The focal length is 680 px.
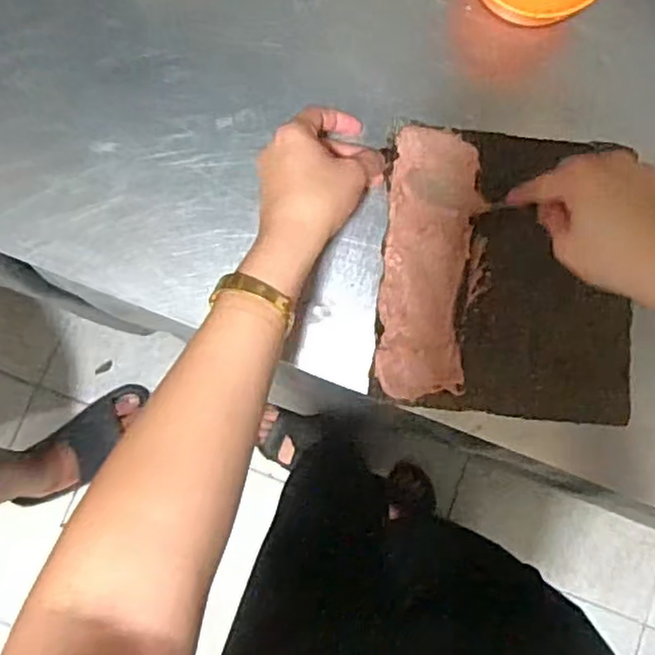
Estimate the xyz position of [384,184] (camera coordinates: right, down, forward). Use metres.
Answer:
(0.042, -0.104, 0.486)

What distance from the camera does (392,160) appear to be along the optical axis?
0.484 meters

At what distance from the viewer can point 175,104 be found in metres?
0.501

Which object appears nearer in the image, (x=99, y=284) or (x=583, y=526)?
(x=99, y=284)

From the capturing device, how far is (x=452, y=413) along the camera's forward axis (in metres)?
0.472

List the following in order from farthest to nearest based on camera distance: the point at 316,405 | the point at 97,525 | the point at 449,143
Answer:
the point at 316,405, the point at 449,143, the point at 97,525

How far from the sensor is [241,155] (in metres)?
0.495

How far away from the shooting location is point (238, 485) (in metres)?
0.345

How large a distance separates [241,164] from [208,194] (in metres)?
0.032

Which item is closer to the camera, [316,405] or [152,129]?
[152,129]

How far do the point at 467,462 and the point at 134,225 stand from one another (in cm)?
91.6

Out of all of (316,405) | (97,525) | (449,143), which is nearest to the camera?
(97,525)

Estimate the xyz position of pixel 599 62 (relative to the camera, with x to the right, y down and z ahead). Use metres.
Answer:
(0.208, -0.203, 0.498)

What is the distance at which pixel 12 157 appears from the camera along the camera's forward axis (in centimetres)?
50.3

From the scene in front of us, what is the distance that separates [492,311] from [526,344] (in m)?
0.034

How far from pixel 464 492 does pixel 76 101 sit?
38.86 inches

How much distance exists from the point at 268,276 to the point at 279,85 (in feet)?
0.642

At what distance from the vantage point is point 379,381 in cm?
46.5

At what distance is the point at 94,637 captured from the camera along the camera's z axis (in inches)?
10.67

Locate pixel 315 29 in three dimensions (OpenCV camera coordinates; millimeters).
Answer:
(-8, -226, 506)

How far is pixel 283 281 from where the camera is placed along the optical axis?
381 millimetres

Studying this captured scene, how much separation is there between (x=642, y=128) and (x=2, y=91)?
18.91 inches
